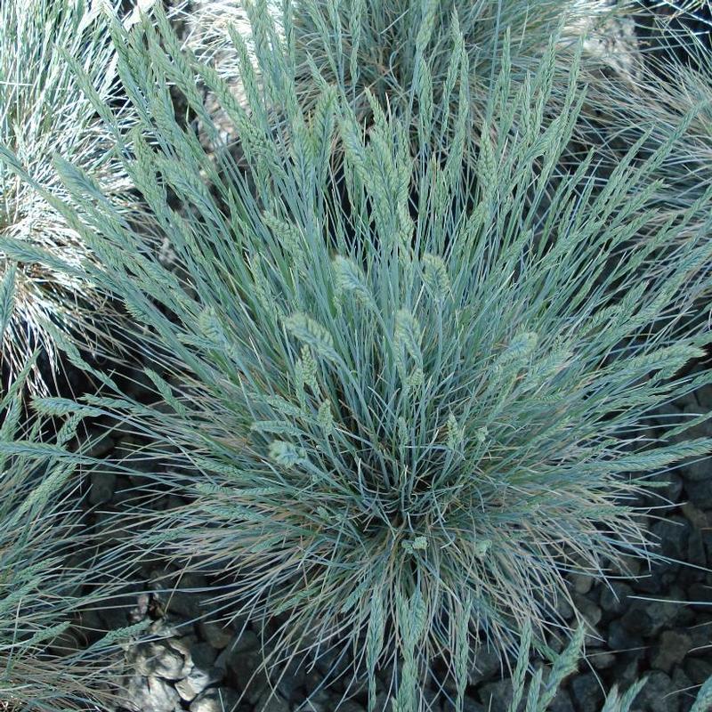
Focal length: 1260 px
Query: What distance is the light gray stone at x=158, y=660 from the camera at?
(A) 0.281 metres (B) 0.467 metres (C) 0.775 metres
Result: C
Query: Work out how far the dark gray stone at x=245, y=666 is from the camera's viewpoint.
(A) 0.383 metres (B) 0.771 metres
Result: B
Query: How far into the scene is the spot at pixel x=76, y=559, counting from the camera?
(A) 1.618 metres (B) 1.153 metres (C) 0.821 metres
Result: C
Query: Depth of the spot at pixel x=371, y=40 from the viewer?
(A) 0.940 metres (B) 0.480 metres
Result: A
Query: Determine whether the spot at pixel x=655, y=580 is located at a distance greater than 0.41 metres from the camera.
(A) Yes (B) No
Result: A
